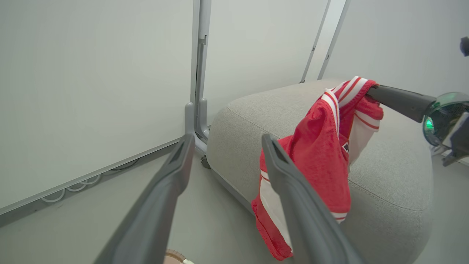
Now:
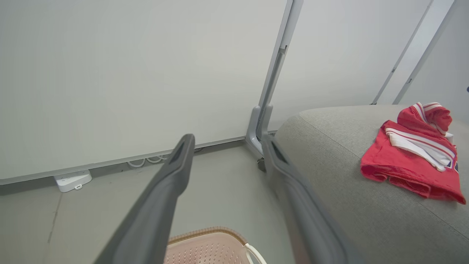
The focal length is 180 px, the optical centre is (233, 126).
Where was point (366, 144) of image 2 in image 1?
[288, 125]
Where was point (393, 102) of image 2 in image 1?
[318, 78]
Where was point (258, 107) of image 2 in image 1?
[190, 103]
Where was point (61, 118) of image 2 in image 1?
out of view
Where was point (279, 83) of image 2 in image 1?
[207, 75]
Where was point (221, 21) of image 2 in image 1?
[117, 13]
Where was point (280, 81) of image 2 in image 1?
[208, 73]
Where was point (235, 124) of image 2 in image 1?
[168, 126]
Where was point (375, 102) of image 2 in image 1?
[303, 80]
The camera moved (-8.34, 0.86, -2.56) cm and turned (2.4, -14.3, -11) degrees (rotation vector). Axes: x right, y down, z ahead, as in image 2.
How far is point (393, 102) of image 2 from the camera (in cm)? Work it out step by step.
Match in image 1: (318, 78)
Lens distortion: too large to triangulate
Depth by eye ≈ 127.4 cm
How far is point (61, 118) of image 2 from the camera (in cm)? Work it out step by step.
Match in image 1: out of view, so can't triangulate
Depth by eye ≈ 46.1 cm
